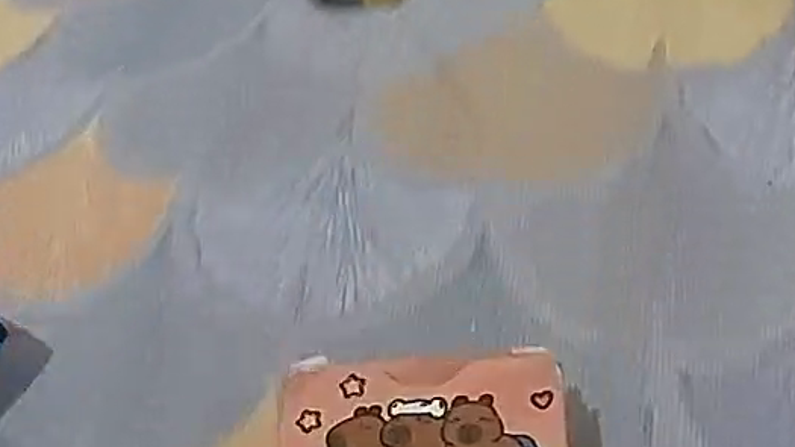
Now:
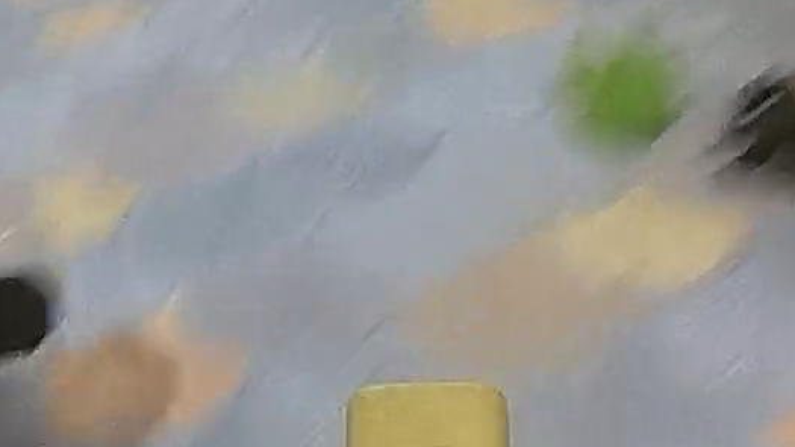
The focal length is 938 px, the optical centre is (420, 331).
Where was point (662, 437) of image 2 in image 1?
[709, 258]
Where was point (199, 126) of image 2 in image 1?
out of view
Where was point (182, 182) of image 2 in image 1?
out of view
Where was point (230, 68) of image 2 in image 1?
out of view
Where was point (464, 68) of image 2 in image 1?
out of view
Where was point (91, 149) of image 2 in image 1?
out of view
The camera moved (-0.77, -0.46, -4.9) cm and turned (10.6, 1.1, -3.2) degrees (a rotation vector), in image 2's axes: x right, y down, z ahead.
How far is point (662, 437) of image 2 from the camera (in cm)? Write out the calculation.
In image 1: (709, 258)
Lens distortion: too large to triangulate
Estimated depth ≈ 20.7 cm
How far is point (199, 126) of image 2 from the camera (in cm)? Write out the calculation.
In image 1: out of view, so can't triangulate
Estimated depth ≈ 32.2 cm
